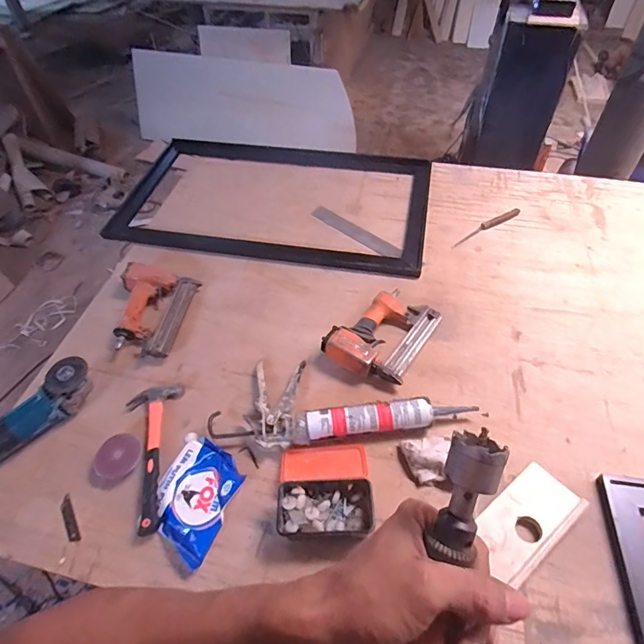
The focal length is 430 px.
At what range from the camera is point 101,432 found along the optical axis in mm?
780

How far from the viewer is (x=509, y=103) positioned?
1806mm

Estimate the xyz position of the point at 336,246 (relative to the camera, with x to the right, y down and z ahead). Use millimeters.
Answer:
(36, -188, 1067)

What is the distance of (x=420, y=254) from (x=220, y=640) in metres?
0.887

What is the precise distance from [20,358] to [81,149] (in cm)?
131.0

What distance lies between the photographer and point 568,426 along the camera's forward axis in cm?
74.8

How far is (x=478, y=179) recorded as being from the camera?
117.8 cm

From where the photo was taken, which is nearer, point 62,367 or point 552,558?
point 552,558

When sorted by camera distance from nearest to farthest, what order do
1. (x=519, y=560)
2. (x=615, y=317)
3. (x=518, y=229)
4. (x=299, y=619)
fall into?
1. (x=299, y=619)
2. (x=519, y=560)
3. (x=615, y=317)
4. (x=518, y=229)

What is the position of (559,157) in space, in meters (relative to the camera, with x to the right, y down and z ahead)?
(1.232, -0.854, 2.211)

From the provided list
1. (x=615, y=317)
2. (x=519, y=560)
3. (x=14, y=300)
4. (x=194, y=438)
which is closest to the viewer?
(x=519, y=560)

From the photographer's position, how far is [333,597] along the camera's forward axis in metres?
0.256

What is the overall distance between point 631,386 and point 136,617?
864 millimetres

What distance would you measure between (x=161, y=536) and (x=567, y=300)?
35.47 inches

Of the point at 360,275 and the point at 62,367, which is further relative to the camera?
the point at 360,275

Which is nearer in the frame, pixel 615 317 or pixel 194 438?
pixel 194 438

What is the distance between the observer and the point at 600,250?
1.006 metres

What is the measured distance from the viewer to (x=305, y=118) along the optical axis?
239.0cm

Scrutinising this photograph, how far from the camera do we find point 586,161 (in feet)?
5.709

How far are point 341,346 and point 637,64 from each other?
159.8 centimetres

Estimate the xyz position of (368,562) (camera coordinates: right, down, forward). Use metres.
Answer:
(0.029, 0.149, 0.264)

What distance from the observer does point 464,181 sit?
1.171 metres

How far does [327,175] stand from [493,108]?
3.467ft
